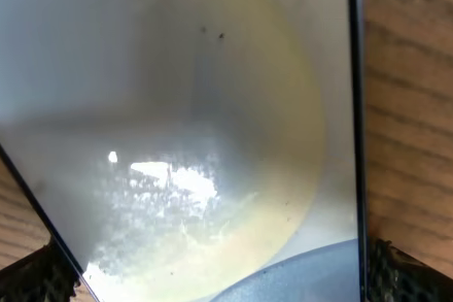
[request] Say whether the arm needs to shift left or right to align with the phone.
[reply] Left.
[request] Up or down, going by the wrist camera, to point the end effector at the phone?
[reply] Up.
